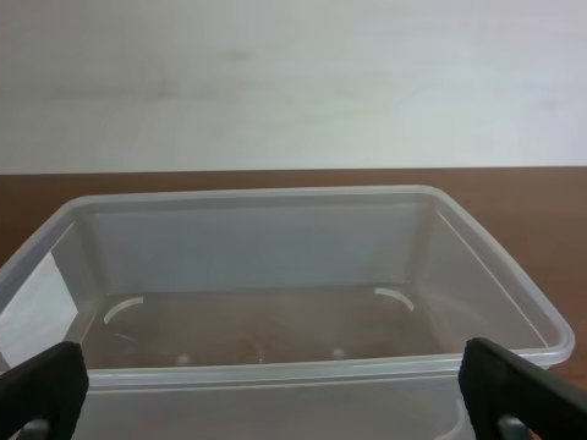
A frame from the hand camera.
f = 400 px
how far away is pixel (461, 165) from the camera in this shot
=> roughly 642 mm
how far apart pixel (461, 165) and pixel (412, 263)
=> roughly 339 mm
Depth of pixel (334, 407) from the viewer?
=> roughly 270 mm
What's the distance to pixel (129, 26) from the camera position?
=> roughly 517 mm
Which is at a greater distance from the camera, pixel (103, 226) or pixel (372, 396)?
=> pixel (103, 226)
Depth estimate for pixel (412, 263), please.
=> roughly 371 mm
